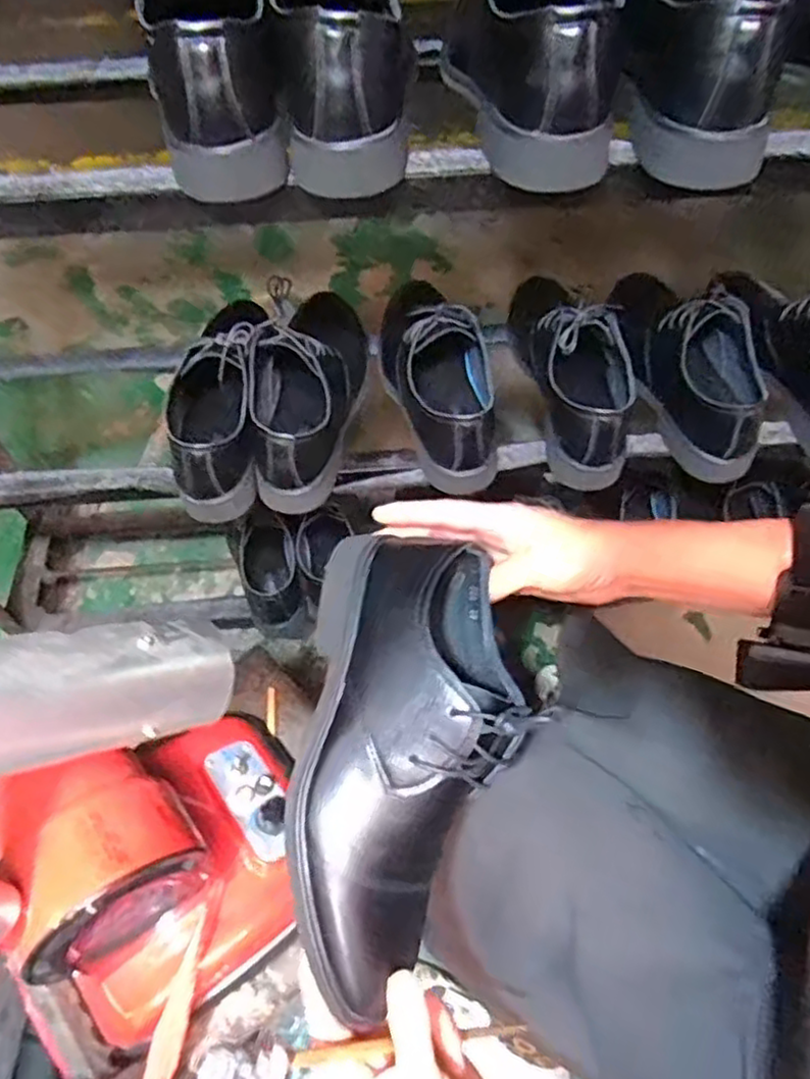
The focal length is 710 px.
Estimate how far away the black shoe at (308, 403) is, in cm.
71.9
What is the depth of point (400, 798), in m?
0.359
